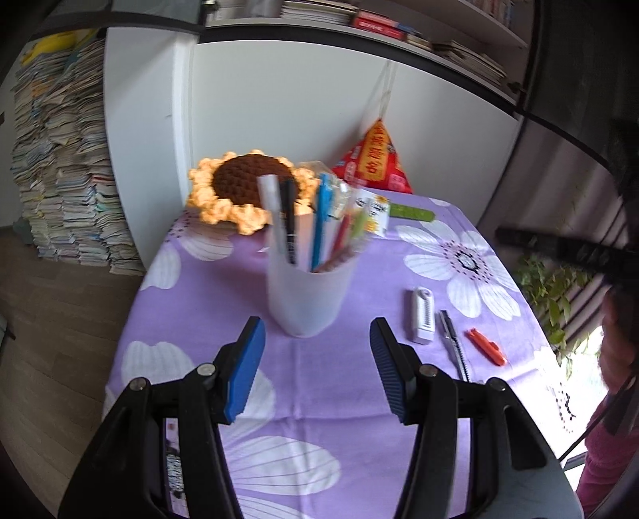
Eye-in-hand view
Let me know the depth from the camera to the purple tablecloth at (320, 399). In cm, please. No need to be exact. 19 cm
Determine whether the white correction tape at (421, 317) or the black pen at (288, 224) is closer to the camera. The black pen
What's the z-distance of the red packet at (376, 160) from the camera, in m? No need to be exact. 0.53 m
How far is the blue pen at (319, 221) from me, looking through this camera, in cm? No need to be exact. 21 cm
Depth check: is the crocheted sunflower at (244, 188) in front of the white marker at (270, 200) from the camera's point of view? No
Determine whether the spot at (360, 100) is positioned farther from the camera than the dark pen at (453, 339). Yes
